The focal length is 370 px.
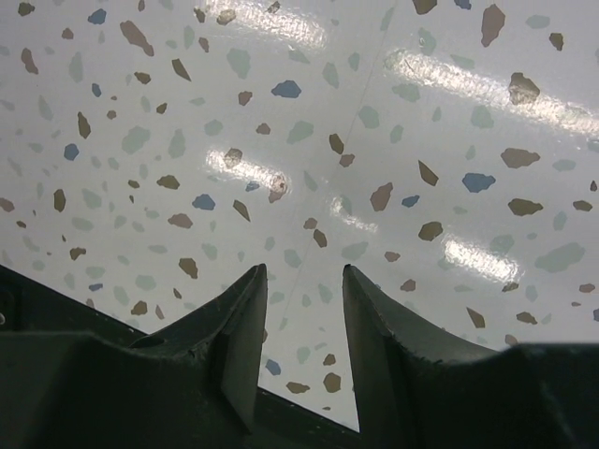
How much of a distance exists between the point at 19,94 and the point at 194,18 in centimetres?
16.6

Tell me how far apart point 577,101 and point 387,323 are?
0.658ft

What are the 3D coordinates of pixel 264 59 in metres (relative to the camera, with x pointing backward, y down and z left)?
(-0.238, -0.111, 0.028)

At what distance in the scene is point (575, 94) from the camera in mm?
204

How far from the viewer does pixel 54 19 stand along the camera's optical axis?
26.5 cm

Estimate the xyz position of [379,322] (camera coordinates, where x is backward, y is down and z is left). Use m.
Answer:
(-0.088, 0.022, -0.017)

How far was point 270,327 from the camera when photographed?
29.4cm

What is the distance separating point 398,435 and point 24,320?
0.413 m

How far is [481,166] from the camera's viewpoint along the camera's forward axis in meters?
0.225

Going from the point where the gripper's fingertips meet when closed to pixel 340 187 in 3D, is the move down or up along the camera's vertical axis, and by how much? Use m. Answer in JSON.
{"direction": "up", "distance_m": 0.047}

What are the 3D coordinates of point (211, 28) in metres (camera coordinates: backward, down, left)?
(-0.241, -0.133, 0.063)

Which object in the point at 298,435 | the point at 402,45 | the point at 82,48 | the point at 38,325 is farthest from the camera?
the point at 38,325

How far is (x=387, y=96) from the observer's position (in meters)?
0.227

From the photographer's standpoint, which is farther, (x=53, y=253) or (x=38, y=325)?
(x=38, y=325)

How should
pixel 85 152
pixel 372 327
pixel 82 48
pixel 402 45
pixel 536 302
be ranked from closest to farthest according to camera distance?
1. pixel 372 327
2. pixel 402 45
3. pixel 536 302
4. pixel 82 48
5. pixel 85 152

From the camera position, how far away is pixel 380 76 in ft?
0.737

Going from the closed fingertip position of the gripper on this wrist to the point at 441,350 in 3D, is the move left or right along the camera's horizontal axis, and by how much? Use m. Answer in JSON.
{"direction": "right", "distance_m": 0.026}

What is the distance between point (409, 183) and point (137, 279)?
9.25 inches

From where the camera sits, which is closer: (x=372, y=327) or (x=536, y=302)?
(x=372, y=327)

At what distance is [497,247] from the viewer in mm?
236

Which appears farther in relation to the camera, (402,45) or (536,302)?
(536,302)

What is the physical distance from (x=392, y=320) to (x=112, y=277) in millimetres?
298

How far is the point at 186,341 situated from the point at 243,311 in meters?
0.025

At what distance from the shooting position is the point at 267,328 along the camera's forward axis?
0.294 metres

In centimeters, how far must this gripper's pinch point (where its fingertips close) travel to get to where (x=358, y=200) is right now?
11.3

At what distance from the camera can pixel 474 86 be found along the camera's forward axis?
8.44 inches

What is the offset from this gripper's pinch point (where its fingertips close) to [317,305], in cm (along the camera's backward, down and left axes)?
(-12.9, 3.9, -0.9)
